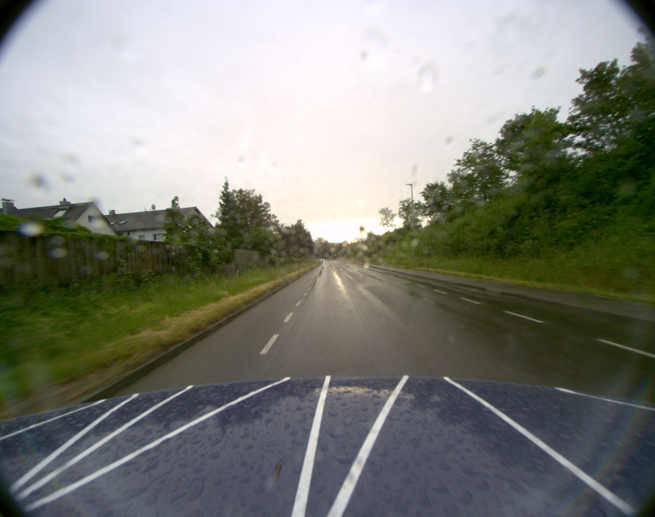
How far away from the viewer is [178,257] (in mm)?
11270

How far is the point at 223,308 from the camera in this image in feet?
22.6

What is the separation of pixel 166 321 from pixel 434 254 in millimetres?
21597

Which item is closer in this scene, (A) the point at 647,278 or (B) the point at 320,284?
(A) the point at 647,278

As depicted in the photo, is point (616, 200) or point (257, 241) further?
point (257, 241)

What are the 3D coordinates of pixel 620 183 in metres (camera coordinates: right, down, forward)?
(13.88, -3.66, 10.93)

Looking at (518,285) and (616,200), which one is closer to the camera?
(518,285)

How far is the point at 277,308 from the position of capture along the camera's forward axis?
317 inches

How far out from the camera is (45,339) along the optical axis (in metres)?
3.86

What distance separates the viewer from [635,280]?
7039 mm

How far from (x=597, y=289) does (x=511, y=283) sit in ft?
8.88

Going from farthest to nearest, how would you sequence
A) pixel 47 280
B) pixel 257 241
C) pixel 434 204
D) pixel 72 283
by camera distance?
1. pixel 434 204
2. pixel 257 241
3. pixel 72 283
4. pixel 47 280

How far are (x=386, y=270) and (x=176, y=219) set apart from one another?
2610 centimetres

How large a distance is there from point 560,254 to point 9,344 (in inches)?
678

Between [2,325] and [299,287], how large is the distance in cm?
1032

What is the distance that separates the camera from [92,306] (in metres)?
6.27

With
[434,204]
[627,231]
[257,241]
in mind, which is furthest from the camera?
[434,204]

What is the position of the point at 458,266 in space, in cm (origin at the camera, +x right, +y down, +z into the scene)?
(916, 42, 1629)

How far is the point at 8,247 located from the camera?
5.48 m

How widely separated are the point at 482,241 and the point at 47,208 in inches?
1565

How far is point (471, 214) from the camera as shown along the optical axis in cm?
2286

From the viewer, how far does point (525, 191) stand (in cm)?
1513

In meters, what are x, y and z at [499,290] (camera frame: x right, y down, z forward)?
(6.48, 1.12, 8.75)
